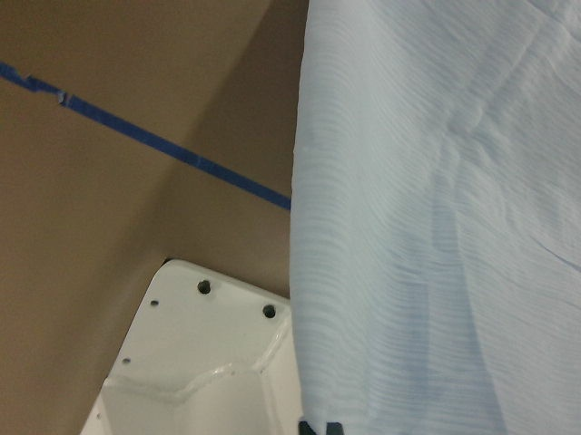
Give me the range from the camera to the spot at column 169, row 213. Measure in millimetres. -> 338mm, roughly.
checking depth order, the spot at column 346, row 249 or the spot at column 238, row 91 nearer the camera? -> The spot at column 346, row 249, it seems.
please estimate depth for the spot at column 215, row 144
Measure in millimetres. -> 329mm or so.
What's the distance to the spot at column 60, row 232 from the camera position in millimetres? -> Estimated at 327mm.
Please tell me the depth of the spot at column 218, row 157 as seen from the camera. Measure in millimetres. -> About 333mm.
